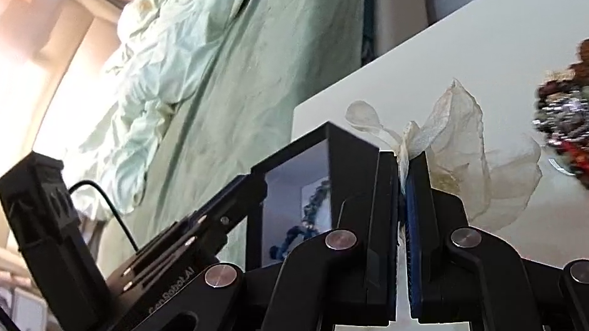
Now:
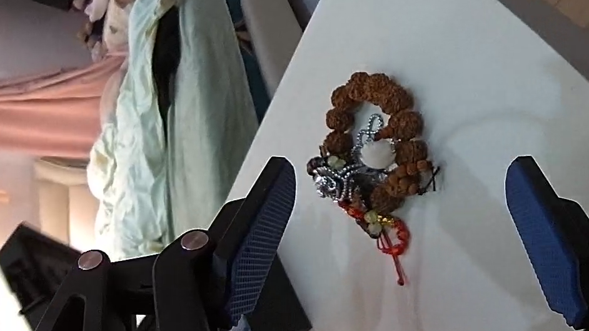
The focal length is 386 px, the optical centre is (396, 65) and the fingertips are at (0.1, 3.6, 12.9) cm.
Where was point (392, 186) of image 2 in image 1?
out of view
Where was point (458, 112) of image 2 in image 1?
out of view
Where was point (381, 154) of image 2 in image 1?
out of view
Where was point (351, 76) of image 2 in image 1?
out of view
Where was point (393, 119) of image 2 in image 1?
out of view
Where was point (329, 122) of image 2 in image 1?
[583, 52]
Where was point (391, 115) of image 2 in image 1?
out of view
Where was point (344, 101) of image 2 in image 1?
out of view
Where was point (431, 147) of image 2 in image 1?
out of view
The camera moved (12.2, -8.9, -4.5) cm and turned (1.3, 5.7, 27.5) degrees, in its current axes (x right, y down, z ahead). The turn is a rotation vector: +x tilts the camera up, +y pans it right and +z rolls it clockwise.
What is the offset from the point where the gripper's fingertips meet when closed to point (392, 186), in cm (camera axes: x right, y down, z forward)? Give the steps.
In image 1: out of view, so can't triangulate
Depth by eye: about 21.1 cm
Right of the camera: about -0.2 cm
Down from the camera: about 6.9 cm
Offset = (right, down, depth) - fingertips = (-0.2, 6.9, 21.1) - (0.1, 3.6, 12.9) = (-0.3, 3.3, 8.2) cm
Would the fingertips close on that exact spot? no
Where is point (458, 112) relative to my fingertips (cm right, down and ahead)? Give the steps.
In image 1: out of view, so can't triangulate
Depth by eye: about 20.2 cm
Right of the camera = (x - centre x) * depth / focal length = (458 - 396) * 20.2 / 386 = 3.2 cm
Down from the camera = (y - centre y) * depth / focal length = (112 - 65) * 20.2 / 386 = 2.5 cm
Offset = (right, down, depth) - fingertips = (3.2, 2.5, 20.2) - (0.1, 3.6, 12.9) = (3.1, -1.1, 7.3) cm
Would the fingertips close on that exact spot? no
